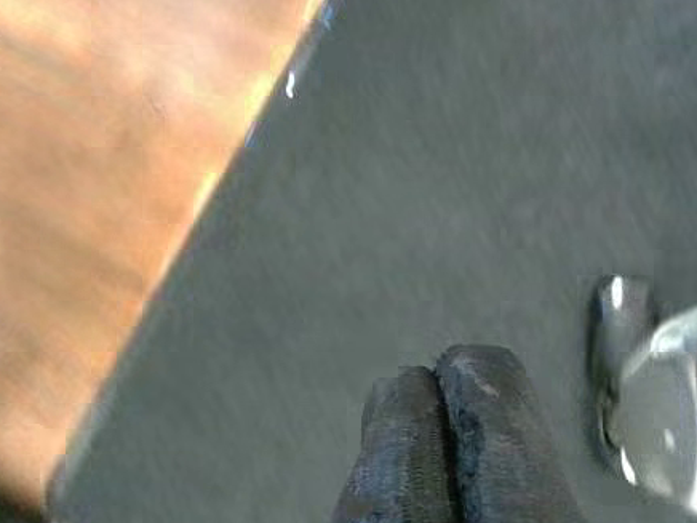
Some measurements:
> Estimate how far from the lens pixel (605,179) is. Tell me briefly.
591 millimeters or so.
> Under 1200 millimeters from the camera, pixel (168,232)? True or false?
True
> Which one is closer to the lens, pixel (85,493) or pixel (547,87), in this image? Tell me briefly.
Pixel (547,87).
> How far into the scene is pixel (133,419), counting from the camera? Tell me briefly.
I'd estimate 714 millimeters.
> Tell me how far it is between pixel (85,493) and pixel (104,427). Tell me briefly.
approx 78 millimeters
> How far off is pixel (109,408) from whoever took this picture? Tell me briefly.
Maybe 720 millimeters.
